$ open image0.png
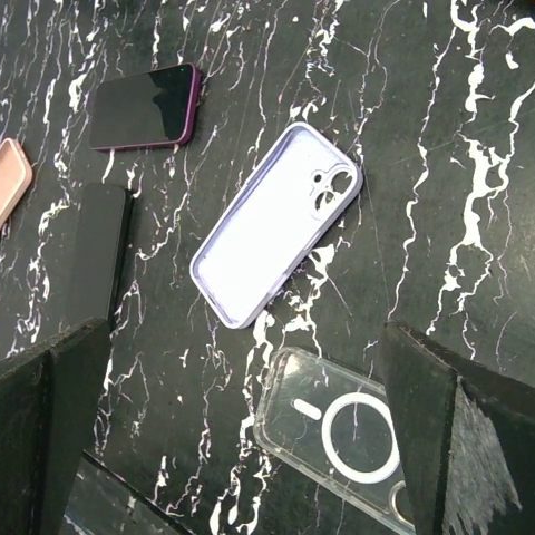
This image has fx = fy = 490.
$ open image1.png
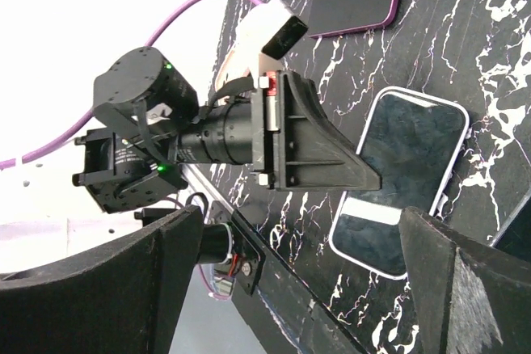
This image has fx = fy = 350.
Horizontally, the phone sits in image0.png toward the left.
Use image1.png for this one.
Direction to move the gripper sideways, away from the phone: left.
